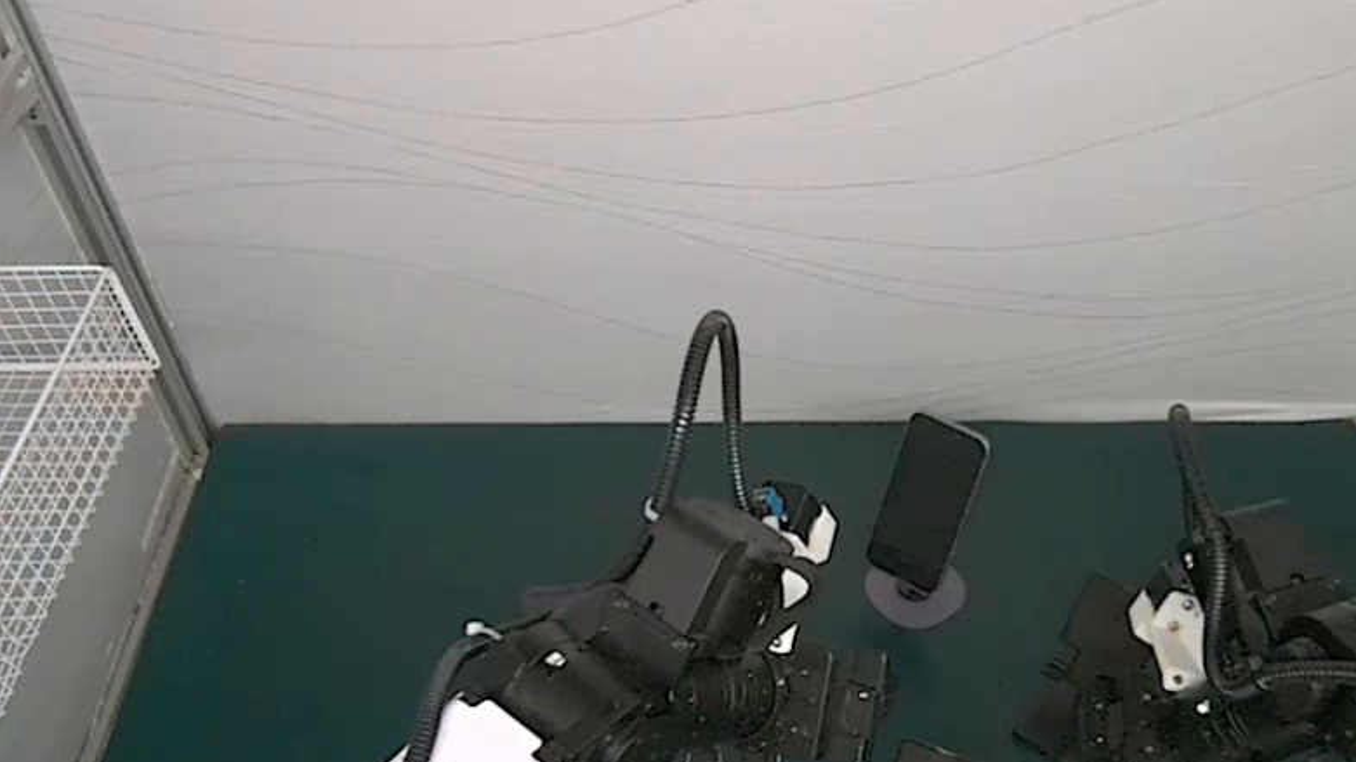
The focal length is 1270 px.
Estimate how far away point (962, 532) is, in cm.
102.3
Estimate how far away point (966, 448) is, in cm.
99.7
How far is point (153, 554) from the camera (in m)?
1.20
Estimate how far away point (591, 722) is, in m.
0.54
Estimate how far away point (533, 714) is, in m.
0.55
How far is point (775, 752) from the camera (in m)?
0.70
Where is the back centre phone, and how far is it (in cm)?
(938, 471), 100.8 cm
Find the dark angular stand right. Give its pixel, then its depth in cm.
(1080, 709), 76.2 cm
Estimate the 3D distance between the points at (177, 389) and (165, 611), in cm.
22.1
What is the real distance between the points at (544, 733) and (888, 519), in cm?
56.9
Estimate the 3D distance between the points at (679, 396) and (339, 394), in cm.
75.4
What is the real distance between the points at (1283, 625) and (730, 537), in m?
0.27
